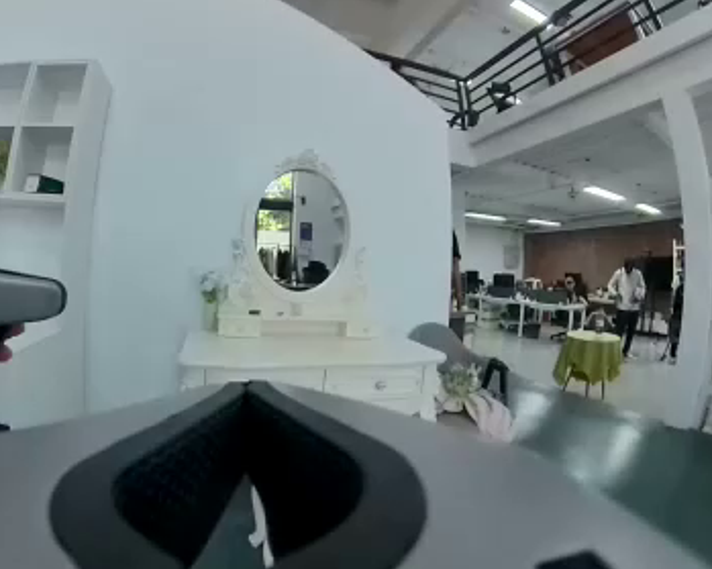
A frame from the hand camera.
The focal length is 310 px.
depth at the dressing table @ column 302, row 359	3.6 ft
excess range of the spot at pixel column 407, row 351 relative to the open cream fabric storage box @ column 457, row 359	not in the image
